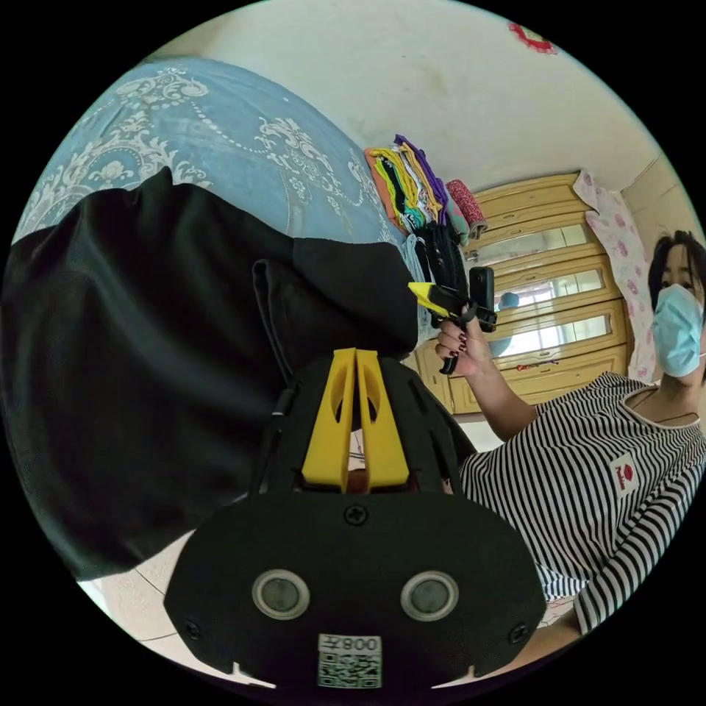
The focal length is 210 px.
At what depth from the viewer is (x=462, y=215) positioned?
1395mm

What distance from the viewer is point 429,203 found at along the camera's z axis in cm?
93.7

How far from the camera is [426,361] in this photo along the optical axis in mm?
2901

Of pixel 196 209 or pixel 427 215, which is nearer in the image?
pixel 196 209

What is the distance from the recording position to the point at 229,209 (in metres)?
0.247

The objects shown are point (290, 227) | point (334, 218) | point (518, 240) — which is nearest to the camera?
point (290, 227)

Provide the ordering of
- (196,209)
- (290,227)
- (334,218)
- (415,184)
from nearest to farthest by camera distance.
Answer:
(196,209), (290,227), (334,218), (415,184)

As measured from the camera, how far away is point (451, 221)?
1438 millimetres

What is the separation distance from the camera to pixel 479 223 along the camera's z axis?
4.457ft

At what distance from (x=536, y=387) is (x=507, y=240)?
72.78 inches

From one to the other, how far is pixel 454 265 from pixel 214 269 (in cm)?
120.6

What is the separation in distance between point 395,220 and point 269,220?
0.999 m

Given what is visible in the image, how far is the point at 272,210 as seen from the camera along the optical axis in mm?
370

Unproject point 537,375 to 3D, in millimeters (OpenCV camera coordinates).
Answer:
(2306, 210, 1996)

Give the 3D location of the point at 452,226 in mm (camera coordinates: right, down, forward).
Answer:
(843, -1139, 1459)

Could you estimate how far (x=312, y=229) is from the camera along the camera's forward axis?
1.555 ft

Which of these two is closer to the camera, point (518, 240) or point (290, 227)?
point (290, 227)

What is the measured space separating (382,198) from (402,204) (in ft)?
0.461

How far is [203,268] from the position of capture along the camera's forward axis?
216 millimetres

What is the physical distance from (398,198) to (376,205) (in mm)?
186

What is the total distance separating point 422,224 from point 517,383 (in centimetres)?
229.5

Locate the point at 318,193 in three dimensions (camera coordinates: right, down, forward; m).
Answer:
(-0.115, -0.522, 0.527)

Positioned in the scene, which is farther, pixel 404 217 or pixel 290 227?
pixel 404 217
